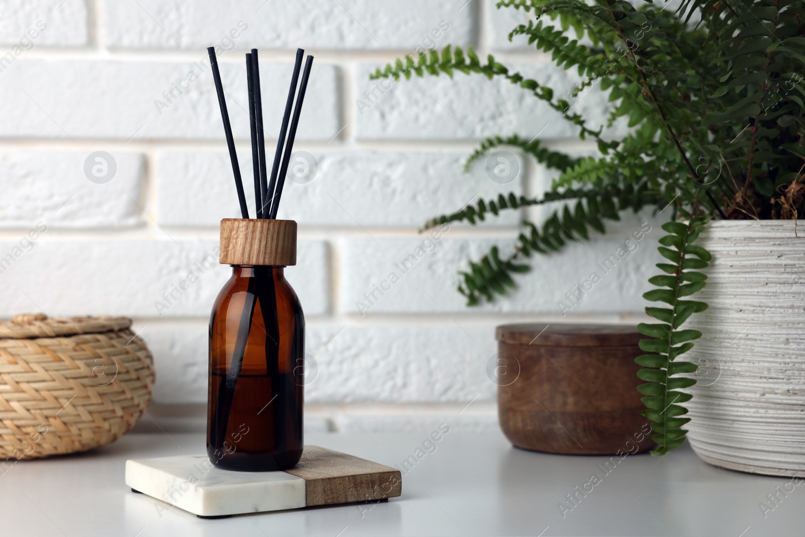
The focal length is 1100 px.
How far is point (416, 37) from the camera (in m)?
0.732
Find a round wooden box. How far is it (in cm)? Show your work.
Position in the image: (571, 388)
Endpoints: (497, 358), (647, 420)
Size in the image = √((647 - 497)² + (420 - 358)²) = 162 px
Actual size ≈ 9.4 cm
Depth = focal length · actual size / size in the image = 1100 · 9.4 / 162 = 63.8 cm
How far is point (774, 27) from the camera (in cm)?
55.2
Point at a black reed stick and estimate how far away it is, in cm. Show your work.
Position in the image: (272, 347)
Endpoints: (265, 266), (282, 448)
Size in the image = √((282 - 265)² + (448 - 266)²) = 183 px
Actual size ≈ 9.0 cm
Depth = focal length · actual size / size in the image = 1100 · 9.0 / 183 = 54.1 cm
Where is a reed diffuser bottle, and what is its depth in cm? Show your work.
Position in the image: (258, 304)
Endpoints: (252, 468), (255, 50)
Size in the image = √((255 - 252)² + (468 - 50)²) = 418 px
Actual size ≈ 20.6 cm
Depth = focal length · actual size / size in the image = 1100 · 20.6 / 418 = 54.2 cm
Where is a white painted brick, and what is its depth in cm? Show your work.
Position in the image: (330, 186)
Endpoints: (159, 186), (520, 186)
Size in the image = 520 - 159 = 361 px
Actual size ≈ 23.9 cm
Depth = focal length · actual size / size in the image = 1100 · 23.9 / 361 = 72.8 cm
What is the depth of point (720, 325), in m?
0.590
